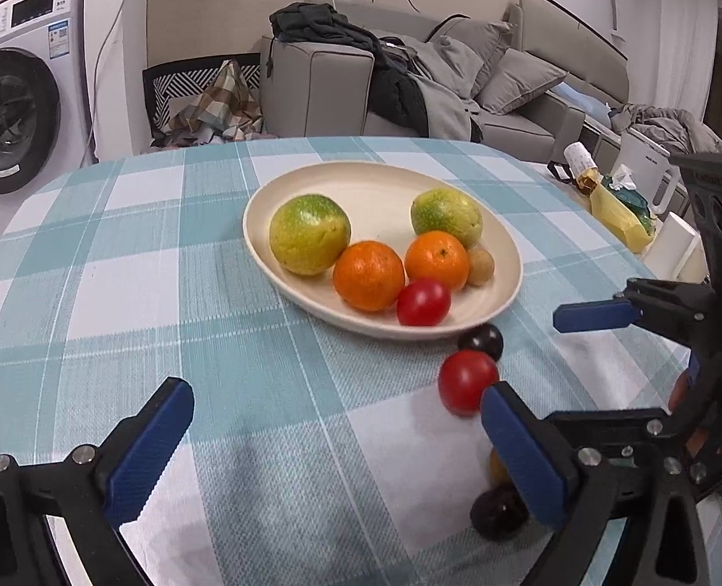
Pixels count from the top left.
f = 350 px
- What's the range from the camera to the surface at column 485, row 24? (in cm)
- I'd estimate 102 cm.
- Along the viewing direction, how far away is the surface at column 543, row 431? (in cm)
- Depth: 8 cm.
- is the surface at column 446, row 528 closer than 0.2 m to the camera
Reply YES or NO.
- YES
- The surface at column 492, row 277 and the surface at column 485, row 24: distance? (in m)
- 1.39 m or so.
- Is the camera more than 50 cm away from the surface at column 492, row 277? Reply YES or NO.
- NO
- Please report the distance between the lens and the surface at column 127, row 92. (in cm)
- 74 cm from the camera.
